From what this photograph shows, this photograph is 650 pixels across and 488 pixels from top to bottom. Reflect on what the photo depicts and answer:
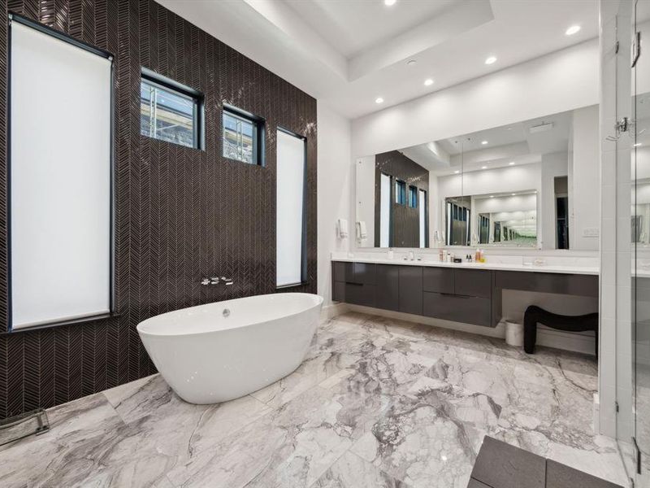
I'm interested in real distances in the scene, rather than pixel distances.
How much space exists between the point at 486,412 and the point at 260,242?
2.30 metres

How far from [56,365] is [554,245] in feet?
13.5

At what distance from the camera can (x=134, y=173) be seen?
2.12 m

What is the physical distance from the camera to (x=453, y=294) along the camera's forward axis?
3.01 metres

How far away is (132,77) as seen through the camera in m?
2.13

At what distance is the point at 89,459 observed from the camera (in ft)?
4.52

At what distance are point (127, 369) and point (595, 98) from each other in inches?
174

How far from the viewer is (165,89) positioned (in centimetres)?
246

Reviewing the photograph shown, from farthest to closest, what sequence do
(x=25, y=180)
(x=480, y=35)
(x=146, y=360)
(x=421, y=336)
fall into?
(x=421, y=336) → (x=480, y=35) → (x=146, y=360) → (x=25, y=180)

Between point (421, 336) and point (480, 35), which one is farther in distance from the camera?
point (421, 336)

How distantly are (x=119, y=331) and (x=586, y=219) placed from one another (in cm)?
395

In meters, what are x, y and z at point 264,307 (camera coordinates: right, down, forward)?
(-0.59, 0.61, 2.83)

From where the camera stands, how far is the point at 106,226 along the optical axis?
2057 mm

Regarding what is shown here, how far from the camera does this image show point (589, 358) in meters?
2.76

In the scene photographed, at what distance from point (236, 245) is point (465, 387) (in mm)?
2207

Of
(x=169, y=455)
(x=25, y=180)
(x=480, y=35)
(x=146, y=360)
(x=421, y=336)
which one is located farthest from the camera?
(x=421, y=336)

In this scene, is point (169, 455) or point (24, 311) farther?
point (24, 311)

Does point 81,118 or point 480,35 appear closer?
point 81,118

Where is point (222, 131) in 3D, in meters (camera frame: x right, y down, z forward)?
(-0.96, -1.04, 2.70)

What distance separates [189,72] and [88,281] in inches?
73.2

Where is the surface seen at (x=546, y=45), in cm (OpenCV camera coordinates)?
(200, -181, 283)

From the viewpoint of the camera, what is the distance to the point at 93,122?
2.00m

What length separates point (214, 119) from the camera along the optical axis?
264cm
